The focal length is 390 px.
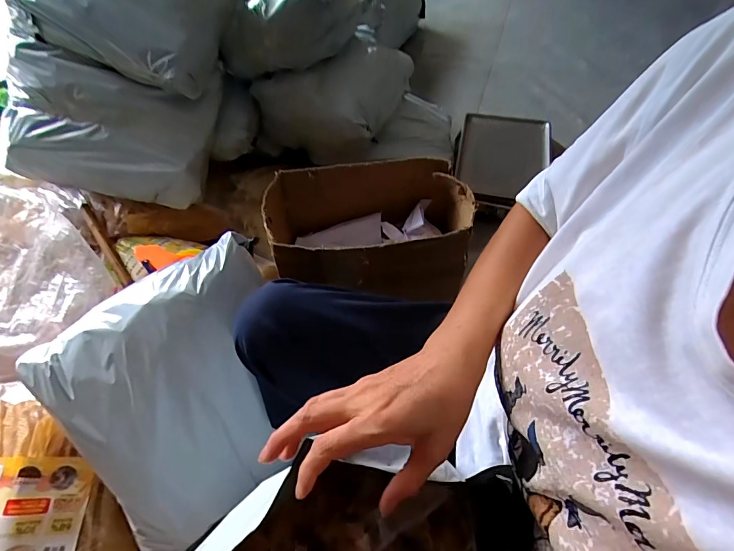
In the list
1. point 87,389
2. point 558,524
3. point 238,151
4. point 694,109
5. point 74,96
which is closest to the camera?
point 694,109

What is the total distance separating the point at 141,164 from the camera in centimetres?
84.8

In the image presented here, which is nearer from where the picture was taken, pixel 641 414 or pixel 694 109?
pixel 641 414

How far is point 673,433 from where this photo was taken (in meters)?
0.177

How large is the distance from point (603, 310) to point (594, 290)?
0.63 inches

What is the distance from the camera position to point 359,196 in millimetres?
823

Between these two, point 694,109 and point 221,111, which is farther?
point 221,111

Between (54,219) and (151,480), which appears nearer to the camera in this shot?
(151,480)

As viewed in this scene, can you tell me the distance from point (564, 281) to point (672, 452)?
114 millimetres

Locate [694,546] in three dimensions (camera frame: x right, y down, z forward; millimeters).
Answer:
(137, 113, 165)

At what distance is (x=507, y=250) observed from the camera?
377 mm

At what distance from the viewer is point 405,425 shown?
0.272 metres

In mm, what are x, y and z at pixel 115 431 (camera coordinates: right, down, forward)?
(-357, 221, 561)

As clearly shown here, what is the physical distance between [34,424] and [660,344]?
836mm

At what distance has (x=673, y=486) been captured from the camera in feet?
0.584

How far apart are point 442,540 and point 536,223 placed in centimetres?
30.1

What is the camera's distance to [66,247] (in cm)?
77.7

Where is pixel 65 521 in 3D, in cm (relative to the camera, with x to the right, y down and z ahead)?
(-45.2, 36.8, 59.3)

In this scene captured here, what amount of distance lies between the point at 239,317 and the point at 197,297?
0.534 feet

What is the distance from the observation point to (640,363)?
192 millimetres

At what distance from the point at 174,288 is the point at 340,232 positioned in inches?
14.85

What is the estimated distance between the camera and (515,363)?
0.285 m

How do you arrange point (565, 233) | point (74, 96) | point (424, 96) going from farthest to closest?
1. point (424, 96)
2. point (74, 96)
3. point (565, 233)
